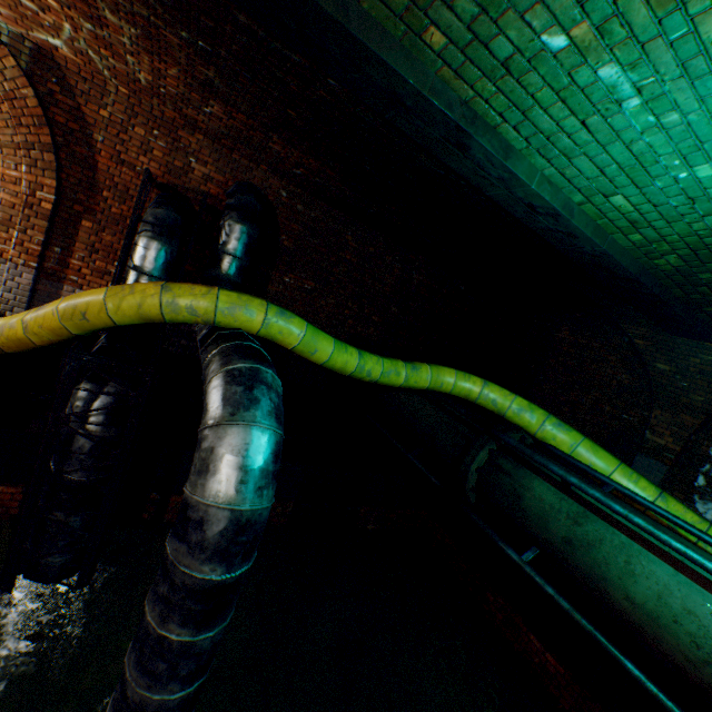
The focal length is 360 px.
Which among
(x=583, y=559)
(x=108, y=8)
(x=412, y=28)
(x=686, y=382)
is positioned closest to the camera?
(x=412, y=28)

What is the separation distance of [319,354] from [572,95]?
3.23 metres

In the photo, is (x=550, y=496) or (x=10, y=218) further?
(x=10, y=218)

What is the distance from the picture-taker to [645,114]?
2256mm

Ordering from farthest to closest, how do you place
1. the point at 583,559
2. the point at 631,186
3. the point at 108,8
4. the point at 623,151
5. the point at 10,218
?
the point at 10,218
the point at 108,8
the point at 583,559
the point at 631,186
the point at 623,151

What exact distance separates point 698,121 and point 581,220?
3.92ft

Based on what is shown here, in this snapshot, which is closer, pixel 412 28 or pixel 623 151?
pixel 412 28

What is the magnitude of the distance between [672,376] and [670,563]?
4.46 metres

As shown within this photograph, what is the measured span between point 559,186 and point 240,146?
5076 mm

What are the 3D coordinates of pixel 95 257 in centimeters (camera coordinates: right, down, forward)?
(-427, -161, 583)

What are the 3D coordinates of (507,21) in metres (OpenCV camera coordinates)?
(0.83, -1.83, 1.95)

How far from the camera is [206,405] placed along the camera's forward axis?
8.85 ft

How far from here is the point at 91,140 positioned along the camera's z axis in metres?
5.39

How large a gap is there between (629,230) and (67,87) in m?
7.49

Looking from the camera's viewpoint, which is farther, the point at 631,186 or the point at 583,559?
the point at 583,559

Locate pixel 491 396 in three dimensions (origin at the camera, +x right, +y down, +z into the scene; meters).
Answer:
(2.03, 0.61, 5.36)

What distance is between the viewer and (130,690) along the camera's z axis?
8.24ft

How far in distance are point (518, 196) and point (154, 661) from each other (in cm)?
466

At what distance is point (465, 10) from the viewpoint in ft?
6.41

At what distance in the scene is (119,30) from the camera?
417 centimetres

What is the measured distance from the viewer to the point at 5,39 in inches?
187

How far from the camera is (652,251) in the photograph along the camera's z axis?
3723 mm

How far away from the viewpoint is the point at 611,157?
2668mm
